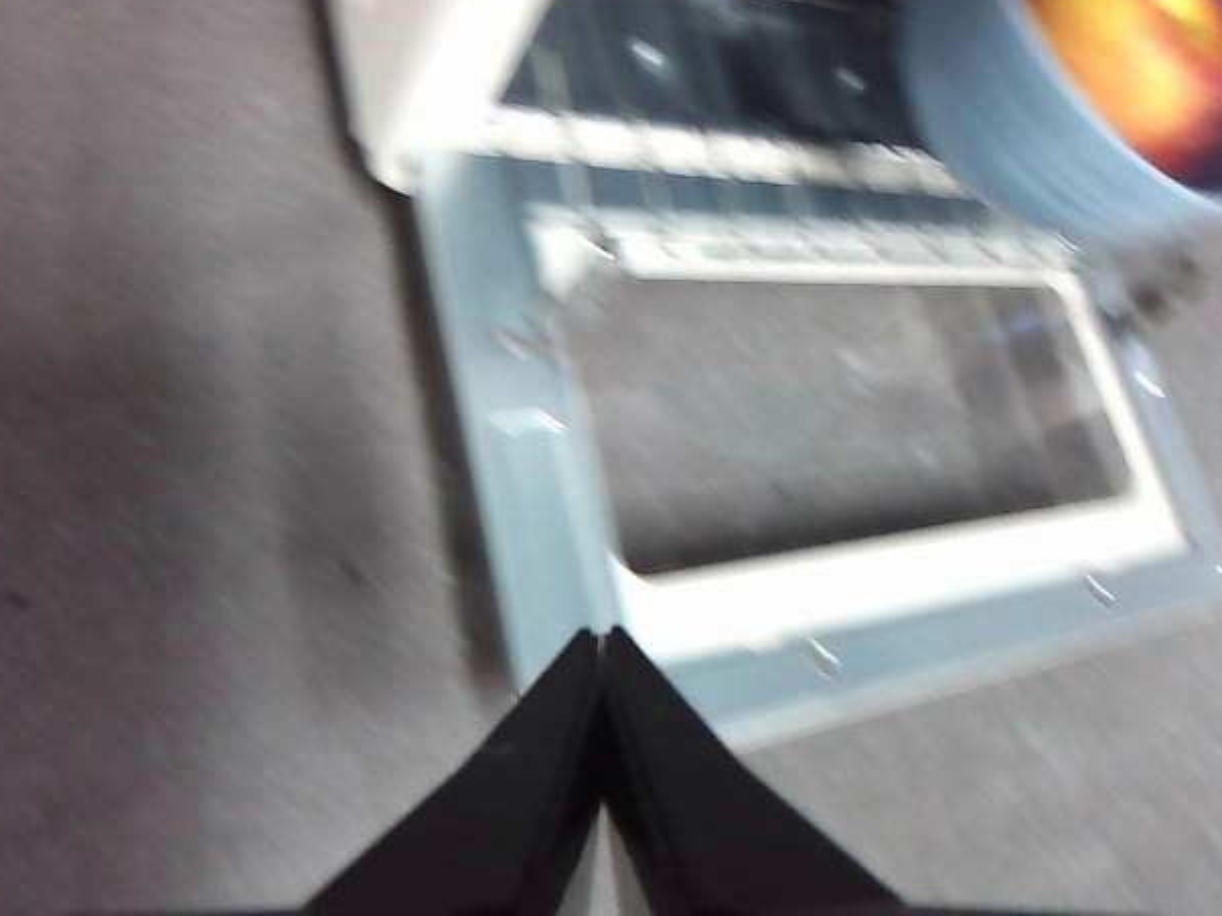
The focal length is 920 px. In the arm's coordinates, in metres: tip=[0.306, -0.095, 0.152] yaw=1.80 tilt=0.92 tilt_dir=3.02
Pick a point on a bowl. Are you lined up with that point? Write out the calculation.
Bowl: pixel (994, 108)
Going straight down, the gripper lands at: (387, 780)
Gap right in the picture ~ 0.143 m
Gap up in the picture ~ 0.190 m
Picture right, in the arm's axes = (cos(yaw), sin(yaw)) = (cos(1.80), sin(1.80)) = (-0.227, 0.974)
Picture up, in the arm's axes = (-sin(yaw), cos(yaw)) = (-0.974, -0.227)
Move = gap right * picture right + gap up * picture up = 0.143 * (-0.227, 0.974) + 0.190 * (-0.974, -0.227) = (-0.218, 0.096) m
New position = tip + move = (0.306, -0.095) + (-0.218, 0.096) = (0.088, 0.001) m
Length of the move = sqrt((-0.218)**2 + 0.096**2) = 0.238 m
Lined up (within 0.02 m)? 0.238 >= 0.02, so no
